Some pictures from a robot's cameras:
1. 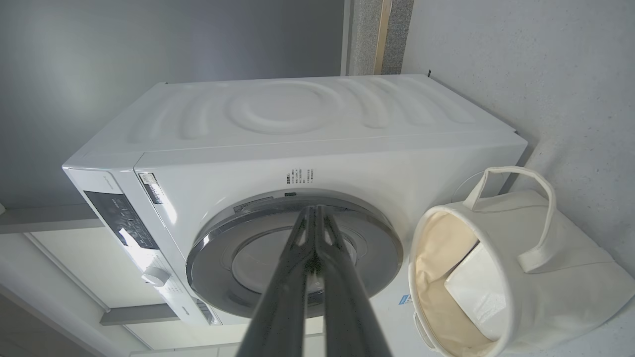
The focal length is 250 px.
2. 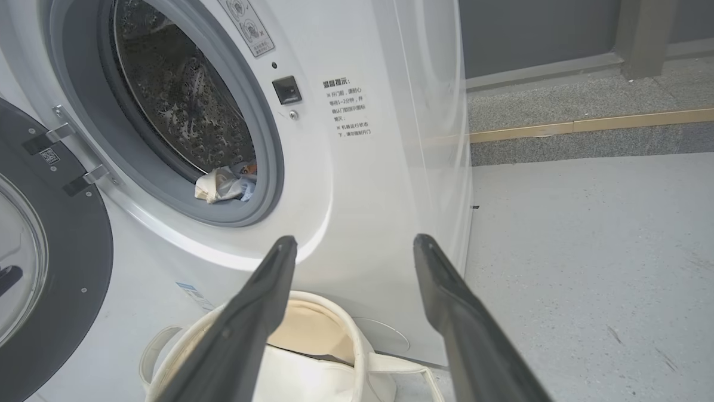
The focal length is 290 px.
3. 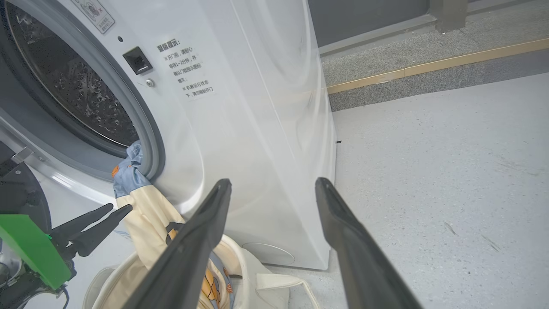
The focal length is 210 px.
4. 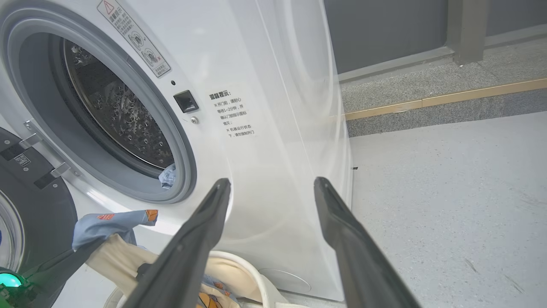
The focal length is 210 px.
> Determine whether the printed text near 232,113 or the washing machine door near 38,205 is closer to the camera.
It looks like the printed text is nearer.
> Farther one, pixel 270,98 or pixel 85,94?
Pixel 85,94 is farther.
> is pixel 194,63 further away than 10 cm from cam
Yes
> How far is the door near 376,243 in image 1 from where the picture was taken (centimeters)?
51 cm, roughly.
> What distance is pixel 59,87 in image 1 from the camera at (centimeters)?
Its depth is about 107 cm.
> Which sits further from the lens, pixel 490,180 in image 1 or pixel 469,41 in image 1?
Pixel 469,41 in image 1, by depth.
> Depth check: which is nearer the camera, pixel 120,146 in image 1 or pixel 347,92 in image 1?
Pixel 120,146 in image 1 is nearer the lens.
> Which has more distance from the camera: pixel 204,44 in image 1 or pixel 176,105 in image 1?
That's pixel 204,44 in image 1.
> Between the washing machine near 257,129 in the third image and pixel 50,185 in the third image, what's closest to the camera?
The washing machine near 257,129 in the third image, I think.
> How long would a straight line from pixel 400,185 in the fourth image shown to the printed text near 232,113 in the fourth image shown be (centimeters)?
~61 cm
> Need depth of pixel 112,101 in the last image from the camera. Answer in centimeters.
It's roughly 52 cm from the lens.
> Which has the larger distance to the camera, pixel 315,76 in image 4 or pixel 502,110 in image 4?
Pixel 502,110 in image 4 is deeper.
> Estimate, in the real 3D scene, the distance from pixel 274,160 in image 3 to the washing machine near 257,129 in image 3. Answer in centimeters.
Approximately 4 cm.
